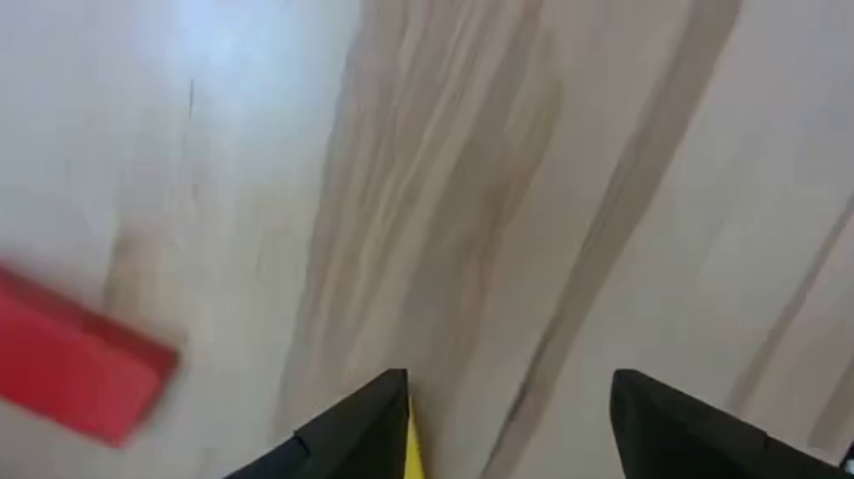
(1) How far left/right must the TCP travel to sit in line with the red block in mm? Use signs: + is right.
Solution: -125
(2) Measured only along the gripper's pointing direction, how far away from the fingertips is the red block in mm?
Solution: 37
